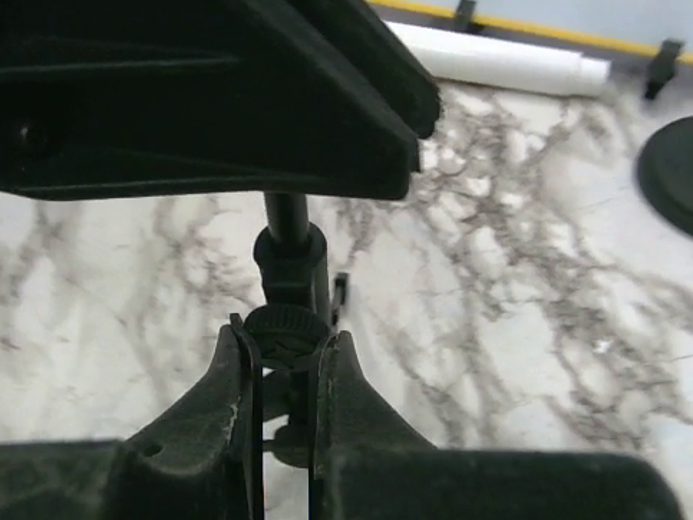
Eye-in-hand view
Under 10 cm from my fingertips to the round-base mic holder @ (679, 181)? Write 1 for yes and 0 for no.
0
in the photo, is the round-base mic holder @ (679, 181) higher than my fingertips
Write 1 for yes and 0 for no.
1
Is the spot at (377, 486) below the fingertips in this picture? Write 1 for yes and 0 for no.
1
